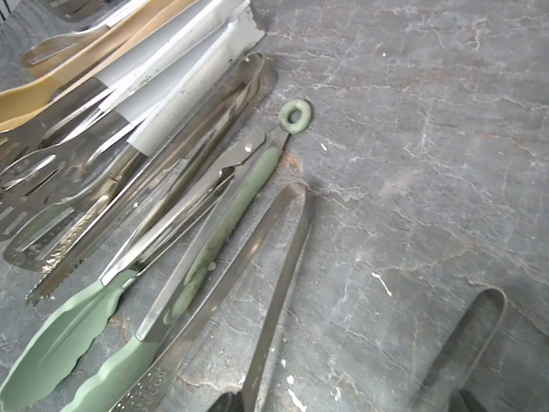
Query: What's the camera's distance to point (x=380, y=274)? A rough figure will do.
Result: Maybe 18 cm.
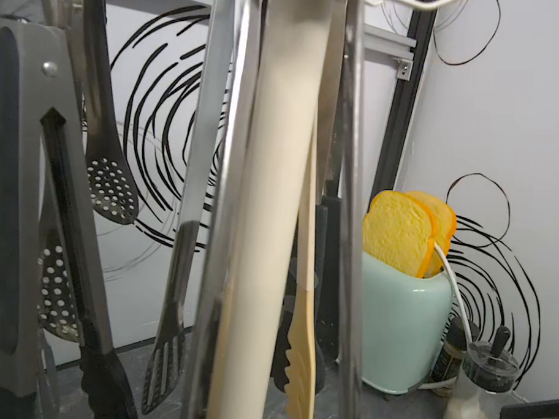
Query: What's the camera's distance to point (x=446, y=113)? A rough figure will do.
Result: Maybe 68 cm.
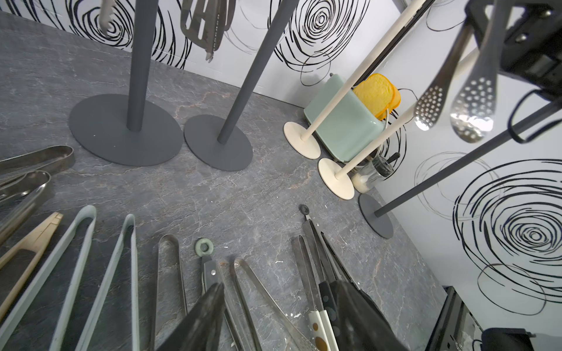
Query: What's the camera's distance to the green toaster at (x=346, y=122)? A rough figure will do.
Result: Maybe 58 cm.
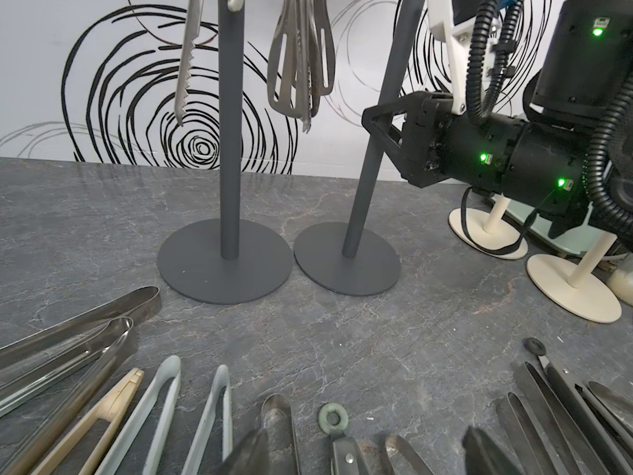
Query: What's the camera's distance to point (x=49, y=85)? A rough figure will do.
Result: Maybe 48 cm.
